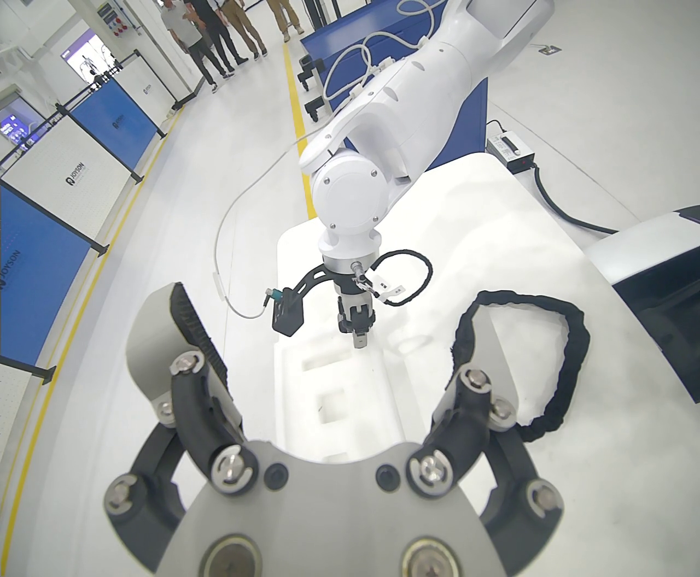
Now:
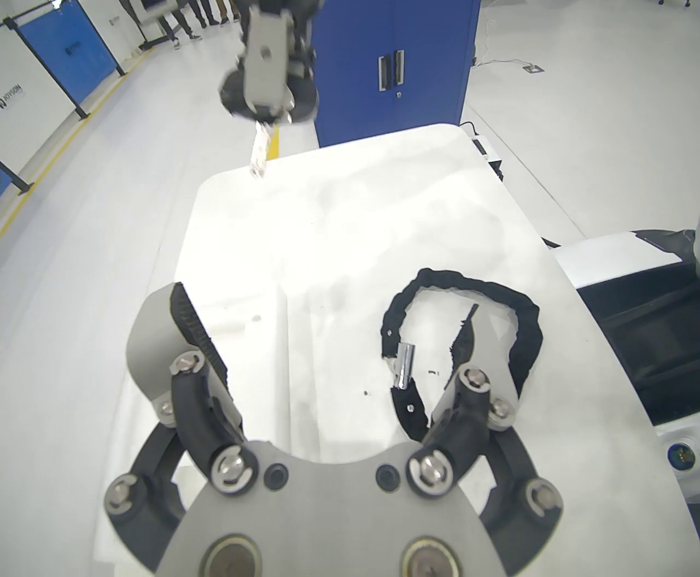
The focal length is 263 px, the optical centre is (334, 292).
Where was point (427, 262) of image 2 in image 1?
[484, 285]
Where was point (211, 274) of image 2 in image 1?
[306, 314]
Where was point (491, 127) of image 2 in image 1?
[518, 120]
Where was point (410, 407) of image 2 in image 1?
hidden
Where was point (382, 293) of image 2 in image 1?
[450, 315]
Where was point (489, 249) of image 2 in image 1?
[535, 265]
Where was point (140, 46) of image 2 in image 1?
[173, 106]
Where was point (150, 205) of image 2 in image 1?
[214, 251]
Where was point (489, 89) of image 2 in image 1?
[508, 81]
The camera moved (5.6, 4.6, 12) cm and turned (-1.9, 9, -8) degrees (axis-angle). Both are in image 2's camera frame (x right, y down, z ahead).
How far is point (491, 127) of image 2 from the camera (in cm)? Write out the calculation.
In image 1: (518, 120)
Lens distortion: too large to triangulate
Depth ~ 152.8 cm
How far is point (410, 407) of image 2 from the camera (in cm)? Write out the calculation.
In image 1: hidden, so can't triangulate
Depth ~ 27.9 cm
